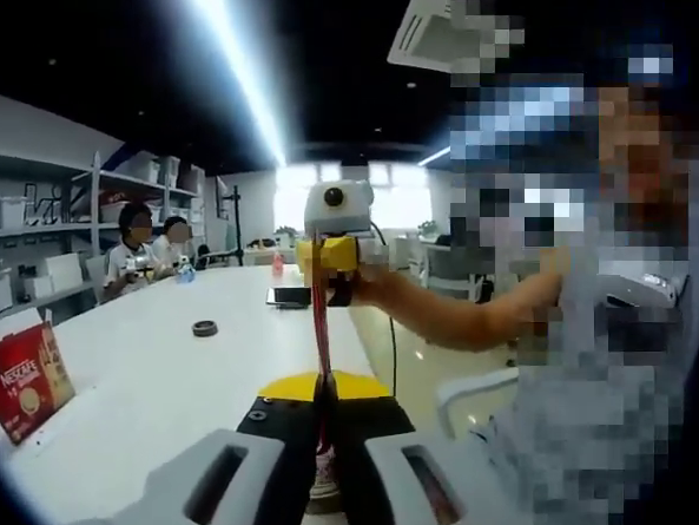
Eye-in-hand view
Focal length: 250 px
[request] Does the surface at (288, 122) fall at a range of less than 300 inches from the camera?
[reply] yes
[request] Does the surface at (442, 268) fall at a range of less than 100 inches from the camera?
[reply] yes
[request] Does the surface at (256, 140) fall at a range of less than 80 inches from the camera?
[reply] no
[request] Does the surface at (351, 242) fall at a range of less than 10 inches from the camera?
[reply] yes
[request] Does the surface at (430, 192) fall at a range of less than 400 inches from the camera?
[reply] yes
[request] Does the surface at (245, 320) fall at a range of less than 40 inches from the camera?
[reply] yes
